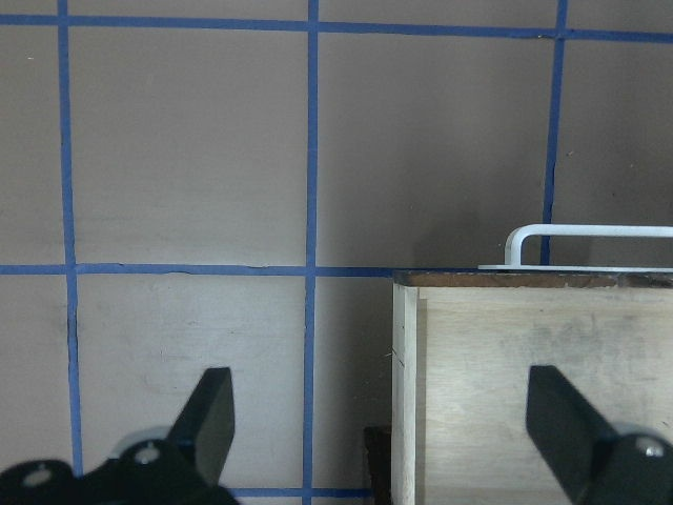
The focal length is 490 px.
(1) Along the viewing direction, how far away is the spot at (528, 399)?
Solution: That's 14.3 cm.
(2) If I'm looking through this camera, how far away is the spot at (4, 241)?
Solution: 48.0 cm from the camera.
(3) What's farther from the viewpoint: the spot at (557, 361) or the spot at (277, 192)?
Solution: The spot at (277, 192) is farther.
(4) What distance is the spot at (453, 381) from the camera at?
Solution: Looks like 38.4 cm.
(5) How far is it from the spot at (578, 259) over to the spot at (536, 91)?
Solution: Straight line: 17.4 cm.
